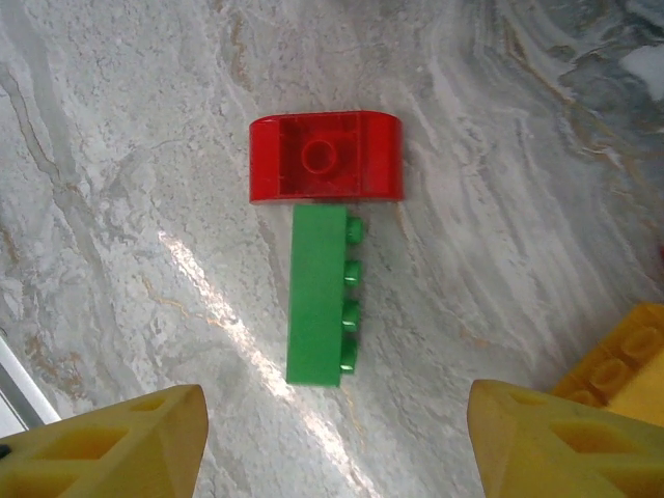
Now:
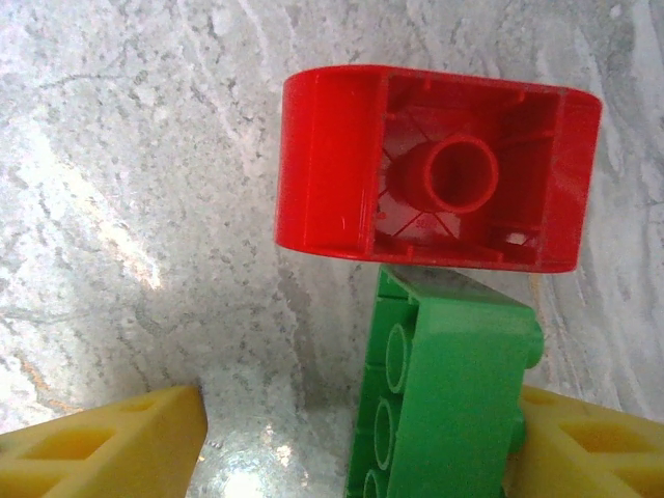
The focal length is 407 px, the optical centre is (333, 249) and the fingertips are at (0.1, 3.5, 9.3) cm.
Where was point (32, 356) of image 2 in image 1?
[147, 275]
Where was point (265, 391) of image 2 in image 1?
[255, 288]
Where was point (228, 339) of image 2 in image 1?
[235, 260]
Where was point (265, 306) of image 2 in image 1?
[252, 241]
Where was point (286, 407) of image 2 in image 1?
[267, 297]
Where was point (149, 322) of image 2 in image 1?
[199, 254]
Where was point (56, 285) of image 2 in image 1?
[157, 238]
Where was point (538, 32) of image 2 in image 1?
[379, 86]
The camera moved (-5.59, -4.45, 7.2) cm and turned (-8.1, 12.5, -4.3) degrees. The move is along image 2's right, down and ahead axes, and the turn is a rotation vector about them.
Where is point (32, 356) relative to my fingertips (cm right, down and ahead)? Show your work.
In image 1: (147, 275)
Lens distortion: small
Corrected for the turn = (147, 275) rotated by (8.1, -12.5, 4.3) degrees = (25, 197)
Disparity in y = 197 - 356 = -159 px
Pixels from centre = 197 - 249 = -52 px
Depth = (focal length * move down - pixels from centre * move ahead) / disparity = (407 * (-4.45) - (-52) * 7.2) / (-159) = (-1811.15 - (-374.4)) / (-159) = -1436.75 / (-159) = 9.0 cm
Right of the camera = (x - centre x) * depth / focal length = (32 - 333) * 9.0 / 407 = -6.7 cm
Down from the camera = (y - centre y) * depth / focal length = (356 - 249) * 9.0 / 407 = 2.4 cm
Offset = (right, down, depth) - fingertips = (-6.7, 2.4, 9.0) - (0.1, 3.5, 9.3) = (-6.8, -1.1, -0.3) cm
Is that point where the fingertips would close? no
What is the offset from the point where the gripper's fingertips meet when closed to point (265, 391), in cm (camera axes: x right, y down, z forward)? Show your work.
In image 1: (255, 288)
Lens distortion: small
Corrected for the turn = (255, 288) rotated by (8.1, -12.5, 4.3) degrees = (157, 221)
Disparity in y = 221 - 391 = -170 px
Pixels from centre = 221 - 249 = -28 px
Depth = (focal length * move down - pixels from centre * move ahead) / disparity = (407 * (-4.45) - (-28) * 7.2) / (-170) = (-1811.15 - (-201.6)) / (-170) = -1609.55 / (-170) = 9.5 cm
Right of the camera = (x - centre x) * depth / focal length = (265 - 333) * 9.5 / 407 = -1.6 cm
Down from the camera = (y - centre y) * depth / focal length = (391 - 249) * 9.5 / 407 = 3.3 cm
Offset = (right, down, depth) - fingertips = (-1.6, 3.3, 9.5) - (0.1, 3.5, 9.3) = (-1.7, -0.2, 0.2) cm
Is that point where the fingertips would close? yes
